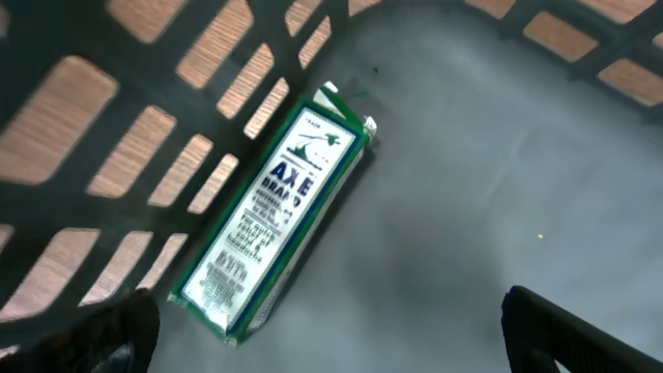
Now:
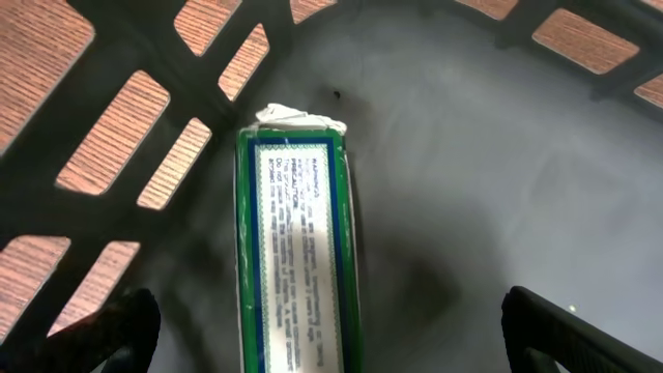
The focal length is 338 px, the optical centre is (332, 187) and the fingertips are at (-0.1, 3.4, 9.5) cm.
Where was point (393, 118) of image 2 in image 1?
[414, 91]
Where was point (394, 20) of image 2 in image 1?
[421, 16]
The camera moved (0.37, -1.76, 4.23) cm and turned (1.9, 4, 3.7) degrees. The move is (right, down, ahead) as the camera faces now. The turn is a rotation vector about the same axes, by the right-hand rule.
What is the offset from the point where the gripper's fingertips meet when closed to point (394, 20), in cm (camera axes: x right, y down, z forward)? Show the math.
In image 1: (421, 16)
Lens distortion: small
Corrected for the turn = (421, 16) rotated by (-1.9, -4, -3.7) degrees = (385, 28)
Parallax in x = 385 − 394 = -9 px, too small to triangulate
Depth ≈ 11.0 cm
Right of the camera = (x − centre x) × depth / focal length = (394 − 332) × 11.0 / 338 = 2.0 cm
Down from the camera = (y − centre y) × depth / focal length = (20 − 187) × 11.0 / 338 = -5.4 cm
Offset = (right, down, depth) − fingertips = (2.0, -5.4, 11.0) − (-0.1, 3.4, 9.5) = (2.1, -8.8, 1.5) cm
Between the fingers? no
